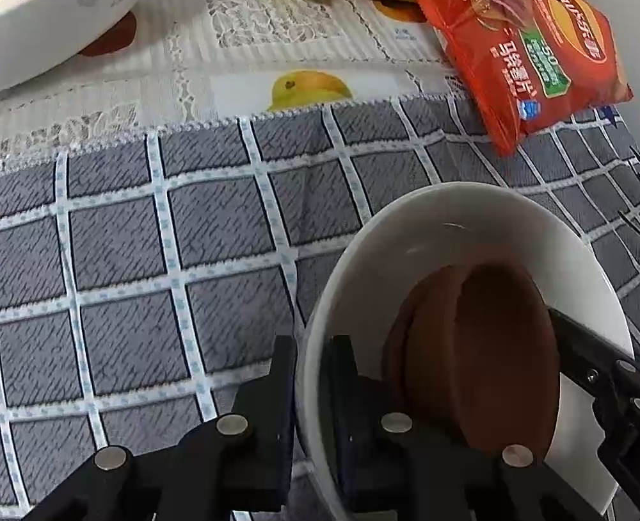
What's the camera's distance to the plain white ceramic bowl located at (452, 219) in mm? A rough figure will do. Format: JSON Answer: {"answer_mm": 119}
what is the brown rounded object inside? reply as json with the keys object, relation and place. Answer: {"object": "brown rounded object", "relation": "in", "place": "white bowl"}
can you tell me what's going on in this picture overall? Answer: a black gripper is reaching over a white bowl that has a brown, rounded object in it. the surface is covered by a grey cloth with pale checked lines and a lighter cloth with fruit printed on it. there's also a shiny orange-red packet near the top right and part of another white dish at the top left.
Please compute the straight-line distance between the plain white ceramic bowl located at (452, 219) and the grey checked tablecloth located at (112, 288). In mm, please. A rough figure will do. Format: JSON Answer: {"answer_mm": 122}
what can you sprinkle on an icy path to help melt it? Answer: salt
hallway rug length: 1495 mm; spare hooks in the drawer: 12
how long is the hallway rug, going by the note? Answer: 1495 mm
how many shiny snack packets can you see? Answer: there's one shiny packet.
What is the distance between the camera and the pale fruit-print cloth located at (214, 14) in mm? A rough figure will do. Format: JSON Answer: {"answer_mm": 199}
